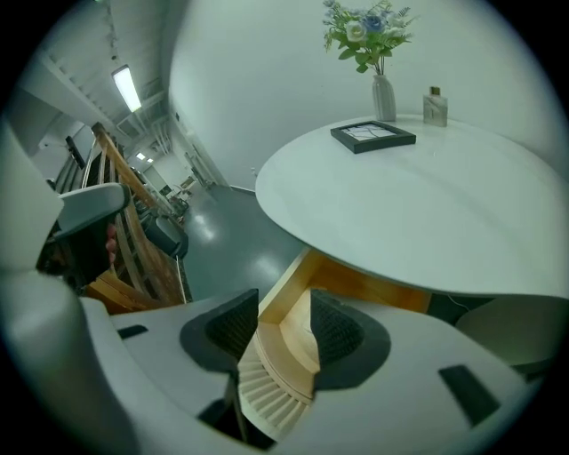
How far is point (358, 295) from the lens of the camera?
9.58 inches

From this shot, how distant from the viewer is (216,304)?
0.240ft

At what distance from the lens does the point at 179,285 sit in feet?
3.288

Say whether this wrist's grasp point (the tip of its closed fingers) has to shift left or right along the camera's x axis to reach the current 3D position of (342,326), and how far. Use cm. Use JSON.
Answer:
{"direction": "right", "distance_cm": 4.3}

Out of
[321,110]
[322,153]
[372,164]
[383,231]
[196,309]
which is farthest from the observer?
[321,110]

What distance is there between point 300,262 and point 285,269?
77.2cm

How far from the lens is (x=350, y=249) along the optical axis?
0.280 feet

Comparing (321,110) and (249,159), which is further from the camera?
(249,159)

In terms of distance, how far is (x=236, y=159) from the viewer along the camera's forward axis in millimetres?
1469

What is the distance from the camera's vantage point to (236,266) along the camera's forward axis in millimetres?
1158

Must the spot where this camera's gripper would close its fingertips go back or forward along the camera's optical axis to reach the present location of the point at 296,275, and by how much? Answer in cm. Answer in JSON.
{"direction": "forward", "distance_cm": 13.6}

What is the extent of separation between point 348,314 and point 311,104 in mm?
782

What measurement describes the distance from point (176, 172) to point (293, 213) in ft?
15.814

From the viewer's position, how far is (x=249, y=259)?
116.1 cm

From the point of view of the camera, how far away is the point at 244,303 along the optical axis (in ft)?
0.292

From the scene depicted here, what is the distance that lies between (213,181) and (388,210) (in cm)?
381.8

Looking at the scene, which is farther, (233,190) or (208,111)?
(233,190)

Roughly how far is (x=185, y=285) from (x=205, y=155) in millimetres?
2228

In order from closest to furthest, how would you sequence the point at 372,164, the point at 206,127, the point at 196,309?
1. the point at 196,309
2. the point at 372,164
3. the point at 206,127

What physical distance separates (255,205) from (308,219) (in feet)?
5.524

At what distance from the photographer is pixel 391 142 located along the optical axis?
0.504 feet

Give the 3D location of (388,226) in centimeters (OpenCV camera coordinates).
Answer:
(7.6, 0.0, 8.4)

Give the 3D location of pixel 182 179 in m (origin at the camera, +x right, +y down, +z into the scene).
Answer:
(-3.147, -1.442, 3.465)

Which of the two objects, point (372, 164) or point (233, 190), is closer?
point (372, 164)

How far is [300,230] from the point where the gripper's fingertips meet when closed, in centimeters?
5.4

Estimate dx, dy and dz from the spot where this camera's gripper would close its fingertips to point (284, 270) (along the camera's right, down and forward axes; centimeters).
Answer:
(0.5, 27.5, 86.2)

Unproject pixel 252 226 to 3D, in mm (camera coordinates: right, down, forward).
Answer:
(-348, -3, 1464)
